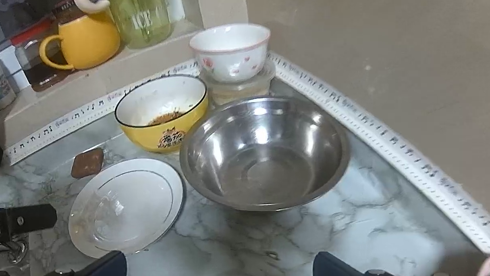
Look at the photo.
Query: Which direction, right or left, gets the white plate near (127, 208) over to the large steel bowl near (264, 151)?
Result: Right.
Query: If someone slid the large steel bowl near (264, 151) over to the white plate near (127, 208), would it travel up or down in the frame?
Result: Down.
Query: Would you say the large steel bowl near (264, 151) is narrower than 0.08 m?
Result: No.
